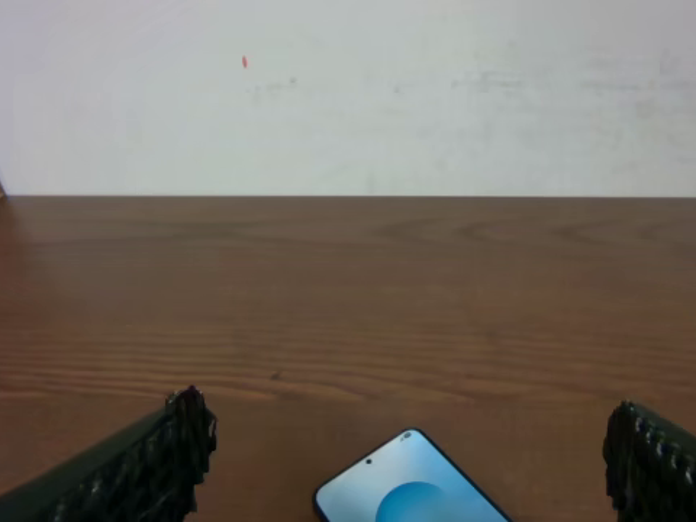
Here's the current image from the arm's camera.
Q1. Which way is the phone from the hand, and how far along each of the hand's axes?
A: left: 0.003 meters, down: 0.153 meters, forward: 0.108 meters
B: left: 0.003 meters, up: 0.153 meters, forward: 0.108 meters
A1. A

